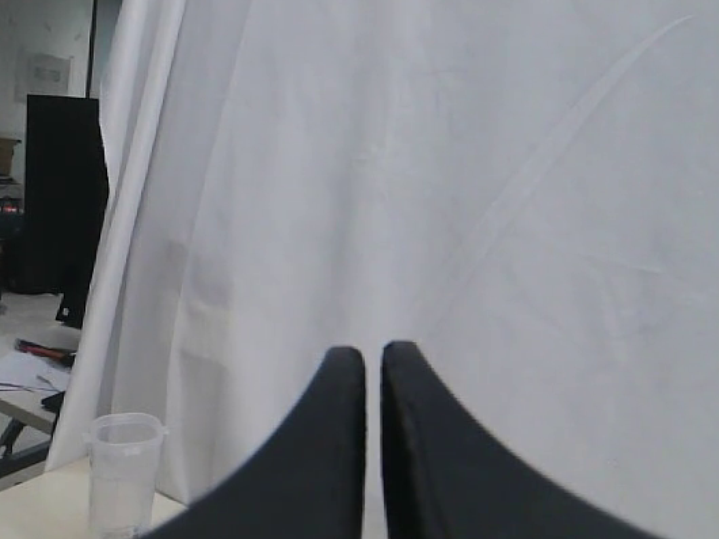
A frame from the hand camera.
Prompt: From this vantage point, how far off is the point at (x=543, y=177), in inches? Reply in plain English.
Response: The distance between the lens and the point at (x=543, y=177) is 27.8 in.

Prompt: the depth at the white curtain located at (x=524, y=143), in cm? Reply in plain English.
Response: The white curtain located at (x=524, y=143) sits 71.3 cm from the camera.

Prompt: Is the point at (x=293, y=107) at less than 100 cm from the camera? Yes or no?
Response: yes

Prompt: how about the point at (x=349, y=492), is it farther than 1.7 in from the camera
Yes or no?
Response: yes

